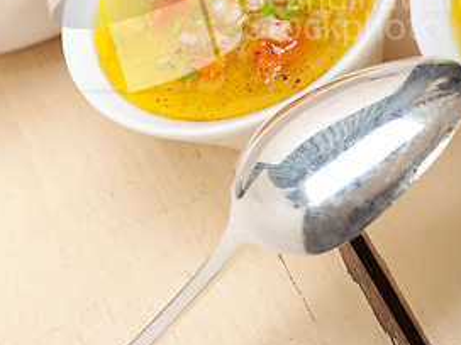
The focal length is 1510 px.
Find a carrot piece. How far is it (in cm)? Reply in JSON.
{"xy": [277, 54], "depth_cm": 47.4}
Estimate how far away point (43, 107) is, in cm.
53.6
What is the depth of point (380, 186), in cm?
42.4
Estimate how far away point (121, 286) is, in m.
0.489
